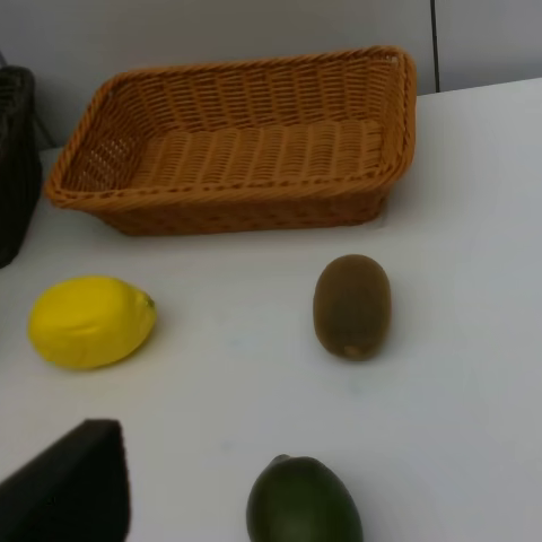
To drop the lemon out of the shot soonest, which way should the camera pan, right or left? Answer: Right.
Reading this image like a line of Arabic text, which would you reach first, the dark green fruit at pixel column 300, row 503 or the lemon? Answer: The dark green fruit.
